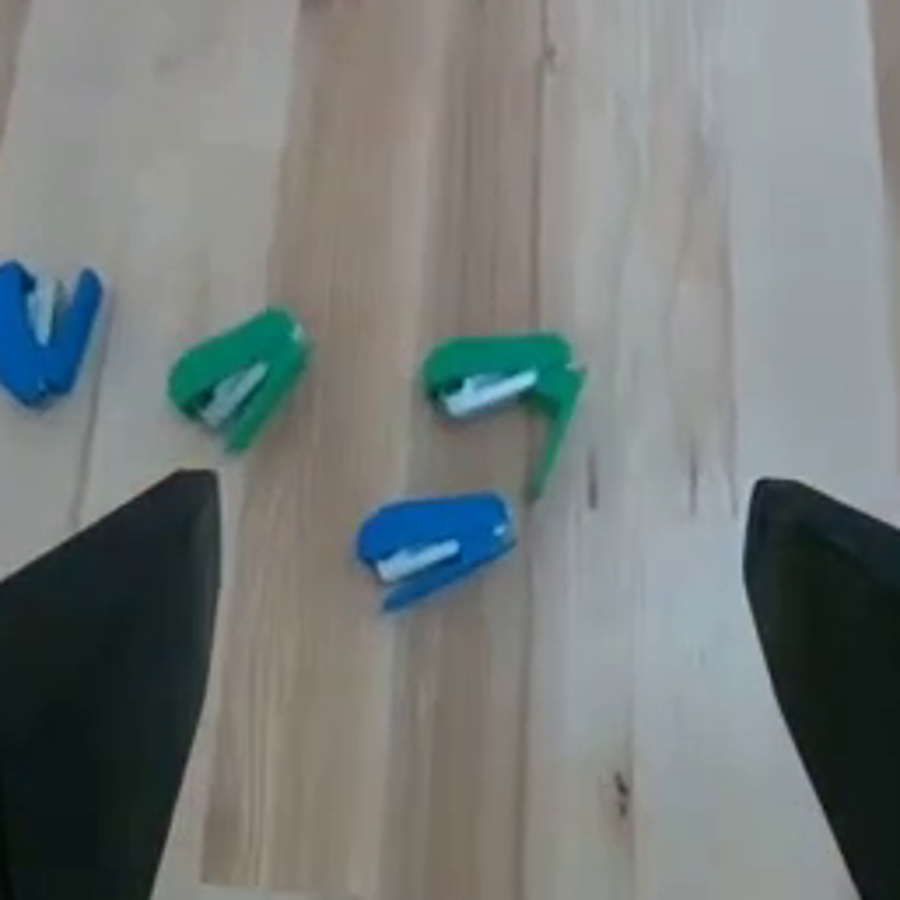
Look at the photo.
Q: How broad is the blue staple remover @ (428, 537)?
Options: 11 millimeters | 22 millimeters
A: 22 millimeters
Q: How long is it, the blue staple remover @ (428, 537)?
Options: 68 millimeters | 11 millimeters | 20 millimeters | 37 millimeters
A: 37 millimeters
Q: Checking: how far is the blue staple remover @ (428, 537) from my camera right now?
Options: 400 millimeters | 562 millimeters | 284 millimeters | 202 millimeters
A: 284 millimeters
